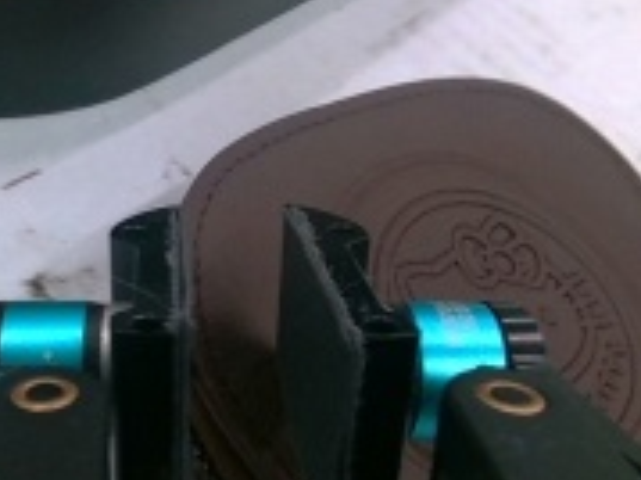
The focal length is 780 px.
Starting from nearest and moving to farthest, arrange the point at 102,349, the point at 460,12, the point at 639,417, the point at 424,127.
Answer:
the point at 102,349
the point at 639,417
the point at 424,127
the point at 460,12

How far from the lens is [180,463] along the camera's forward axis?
3.11 inches

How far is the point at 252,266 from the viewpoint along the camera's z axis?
0.341ft

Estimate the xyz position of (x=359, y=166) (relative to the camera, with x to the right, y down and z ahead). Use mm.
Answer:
(5, -11, 125)

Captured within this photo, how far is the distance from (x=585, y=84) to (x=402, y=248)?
149mm

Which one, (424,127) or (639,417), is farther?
(424,127)

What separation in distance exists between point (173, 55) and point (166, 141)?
1.9cm

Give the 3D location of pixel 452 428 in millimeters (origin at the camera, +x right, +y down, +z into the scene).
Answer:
(12, 17, 75)

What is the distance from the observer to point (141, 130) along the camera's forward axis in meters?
0.15

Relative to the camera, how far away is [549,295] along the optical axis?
12.9cm

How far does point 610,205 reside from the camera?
15.9cm

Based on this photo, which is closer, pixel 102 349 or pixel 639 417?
pixel 102 349

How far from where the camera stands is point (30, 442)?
62 millimetres

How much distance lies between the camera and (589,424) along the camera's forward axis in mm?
73

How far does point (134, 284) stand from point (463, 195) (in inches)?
2.62

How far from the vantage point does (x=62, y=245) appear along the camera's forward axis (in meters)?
0.13

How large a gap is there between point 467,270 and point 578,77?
0.471 ft

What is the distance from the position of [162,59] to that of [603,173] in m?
0.09

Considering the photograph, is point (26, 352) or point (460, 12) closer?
point (26, 352)

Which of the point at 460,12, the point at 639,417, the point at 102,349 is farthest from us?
the point at 460,12

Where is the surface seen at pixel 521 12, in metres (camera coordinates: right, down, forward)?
(0.058, -0.068, 0.250)

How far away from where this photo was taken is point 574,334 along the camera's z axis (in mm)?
122

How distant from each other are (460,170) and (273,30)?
76mm
